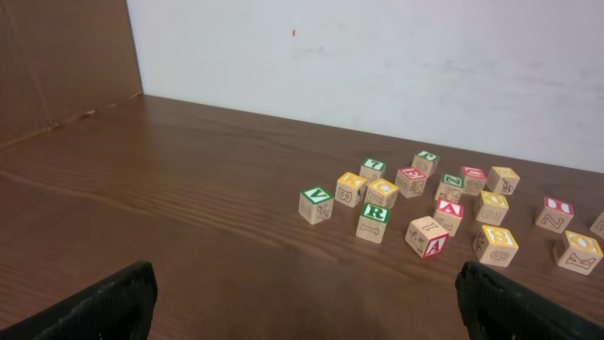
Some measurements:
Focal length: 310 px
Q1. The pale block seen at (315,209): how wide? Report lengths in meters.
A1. 0.042 meters, roughly.

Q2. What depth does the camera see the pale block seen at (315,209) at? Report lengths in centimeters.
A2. Close to 35.5 centimeters.

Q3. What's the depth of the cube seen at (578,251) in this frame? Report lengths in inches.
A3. Roughly 12.7 inches.

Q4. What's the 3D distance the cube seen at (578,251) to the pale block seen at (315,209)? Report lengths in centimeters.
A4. Approximately 28.3 centimeters.

